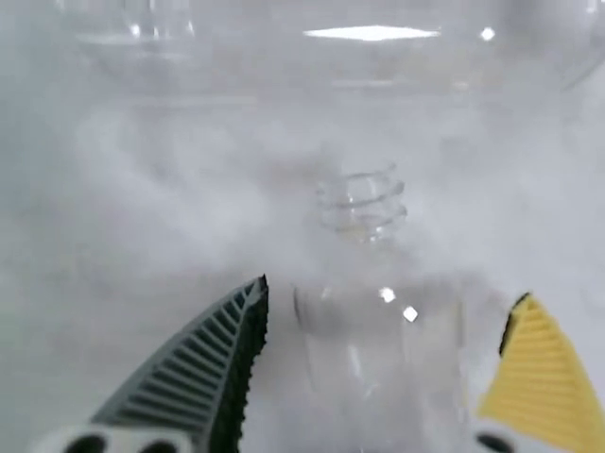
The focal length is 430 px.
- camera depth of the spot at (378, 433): 14.9cm
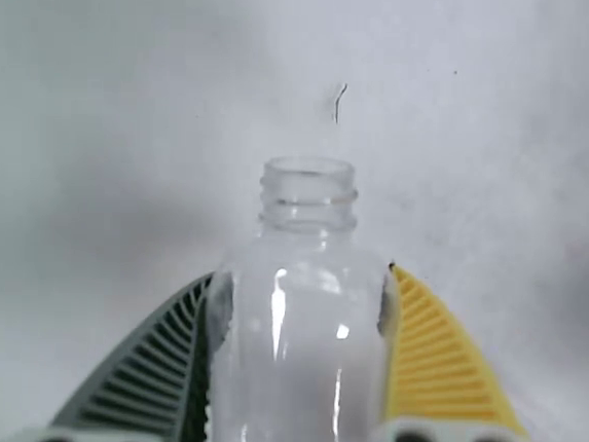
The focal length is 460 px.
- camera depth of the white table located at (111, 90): 18.3cm
